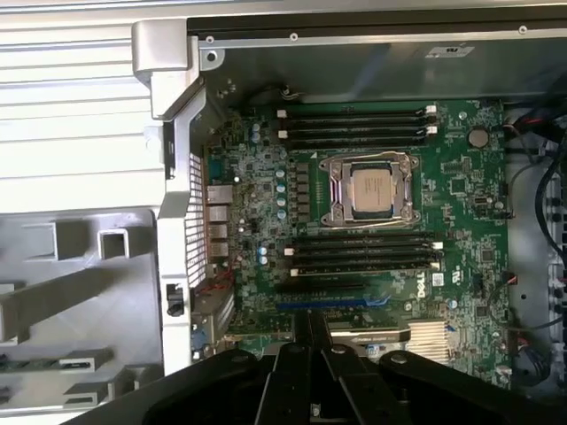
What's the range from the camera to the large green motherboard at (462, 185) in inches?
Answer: 14.0
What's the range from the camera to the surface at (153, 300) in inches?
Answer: 14.8
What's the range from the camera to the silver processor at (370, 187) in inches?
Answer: 13.8
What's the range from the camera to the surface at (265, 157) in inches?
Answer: 14.0
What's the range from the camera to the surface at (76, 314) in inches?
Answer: 14.7
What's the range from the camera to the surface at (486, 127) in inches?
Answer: 13.9
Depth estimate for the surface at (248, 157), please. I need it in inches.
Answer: 14.1
